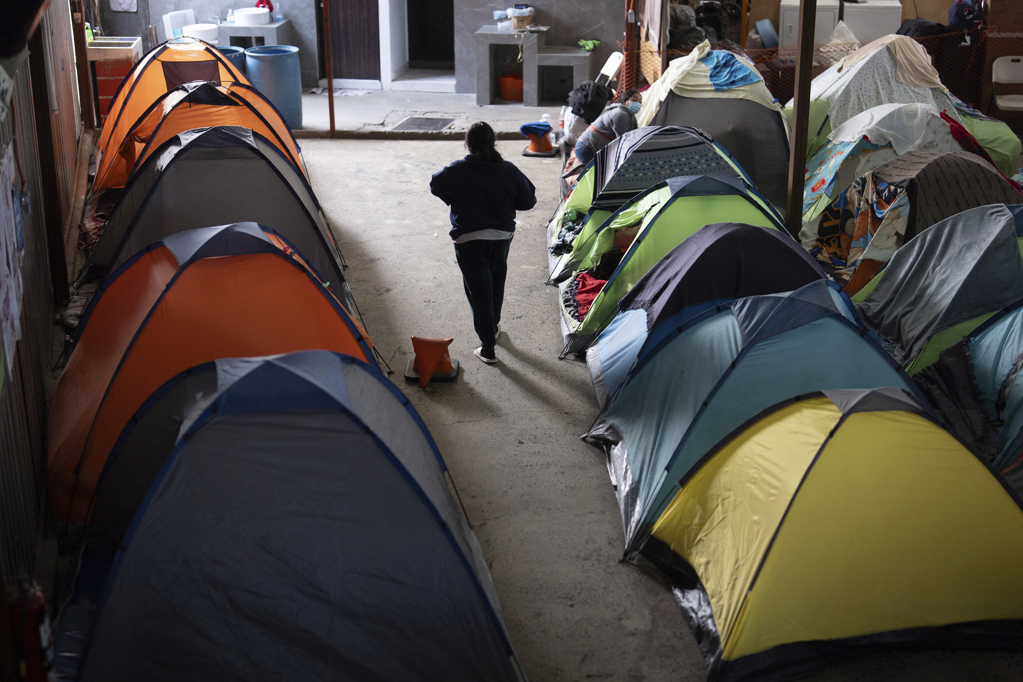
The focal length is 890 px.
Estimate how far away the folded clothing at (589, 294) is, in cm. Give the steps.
Edge pixels: (606, 280), (581, 320)
True span ≈ 35.3 cm
Span in the image = √((606 - 581)² + (320 - 280)²) = 47 px
Depth = focal length · true span / span in the image = 890 · 35.3 / 47 = 668.4 cm
